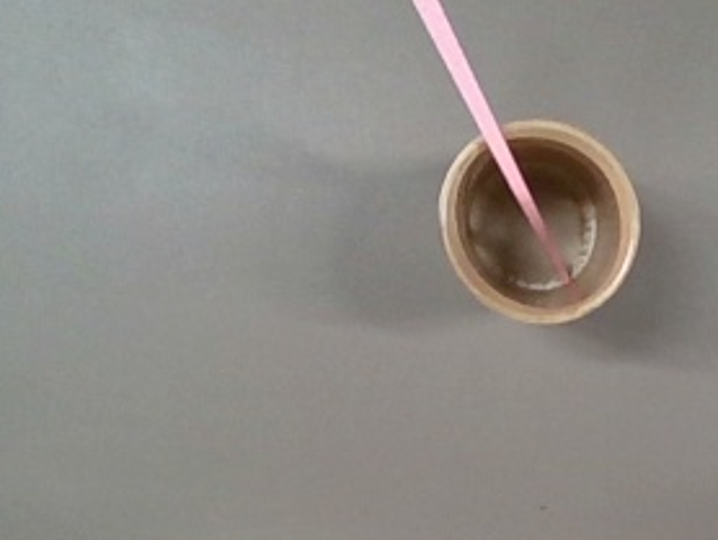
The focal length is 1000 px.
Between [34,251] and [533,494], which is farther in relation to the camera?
[34,251]

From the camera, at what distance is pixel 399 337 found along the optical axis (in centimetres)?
53.8

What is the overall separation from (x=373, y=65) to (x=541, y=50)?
3.43 inches

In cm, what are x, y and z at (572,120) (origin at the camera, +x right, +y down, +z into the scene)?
(11.1, -7.7, 51.9)

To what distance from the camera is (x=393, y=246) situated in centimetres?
53.7

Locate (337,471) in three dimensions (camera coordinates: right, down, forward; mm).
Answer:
(-11, 110, 546)

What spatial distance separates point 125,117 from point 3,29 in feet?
0.255

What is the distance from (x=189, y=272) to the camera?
0.556 m

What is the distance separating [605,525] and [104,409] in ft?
0.923

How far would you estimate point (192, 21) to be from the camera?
55.2 cm

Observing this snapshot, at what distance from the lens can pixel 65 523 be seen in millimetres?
574

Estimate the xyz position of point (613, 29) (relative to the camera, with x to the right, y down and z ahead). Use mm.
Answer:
(131, -123, 514)

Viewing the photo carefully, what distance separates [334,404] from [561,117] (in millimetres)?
194

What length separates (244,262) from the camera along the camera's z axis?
21.69 inches

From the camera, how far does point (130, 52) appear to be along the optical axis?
55.8cm

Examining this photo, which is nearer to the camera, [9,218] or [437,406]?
[437,406]

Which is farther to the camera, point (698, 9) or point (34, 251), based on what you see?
point (34, 251)

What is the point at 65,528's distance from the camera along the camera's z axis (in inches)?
22.58

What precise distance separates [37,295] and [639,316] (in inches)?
12.77

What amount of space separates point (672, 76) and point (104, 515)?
388 mm

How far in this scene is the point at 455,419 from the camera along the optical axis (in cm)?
53.4
